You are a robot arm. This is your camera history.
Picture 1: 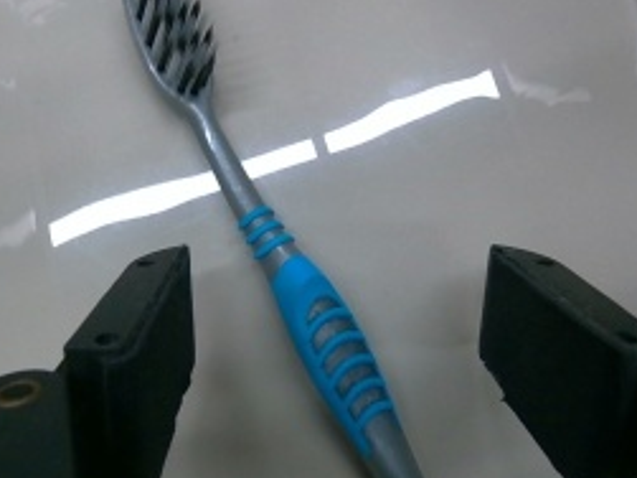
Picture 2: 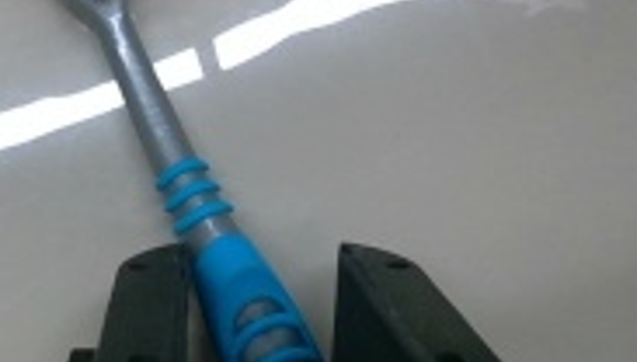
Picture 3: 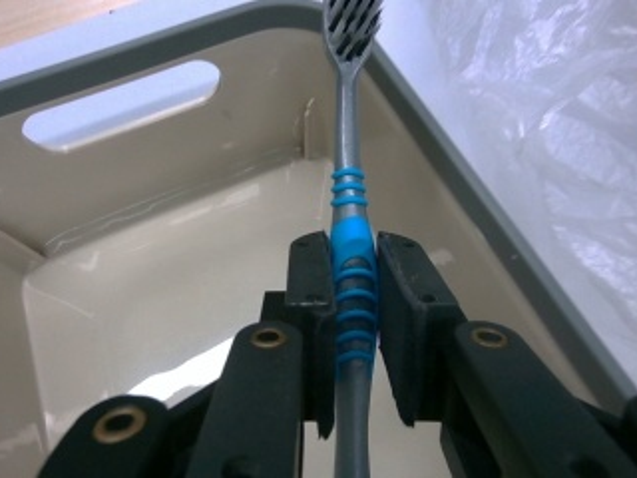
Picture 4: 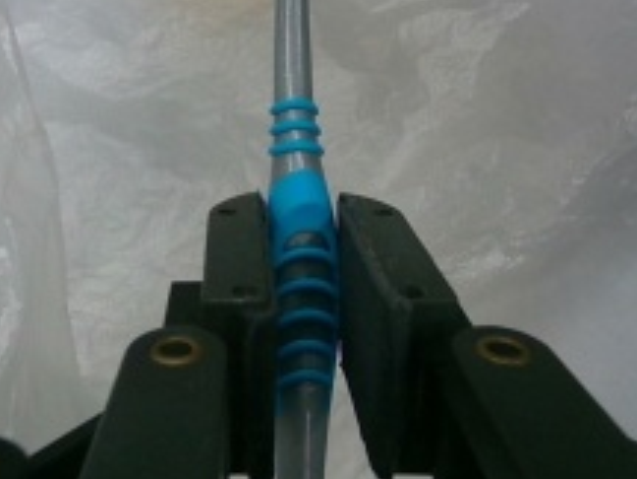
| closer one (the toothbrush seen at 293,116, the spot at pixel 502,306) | The toothbrush seen at 293,116 |
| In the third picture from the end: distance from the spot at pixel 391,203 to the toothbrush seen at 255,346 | 3.7 cm |
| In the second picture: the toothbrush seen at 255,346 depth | 9.2 cm |
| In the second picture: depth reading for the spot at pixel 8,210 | 11.1 cm |
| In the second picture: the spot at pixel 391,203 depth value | 12.0 cm |
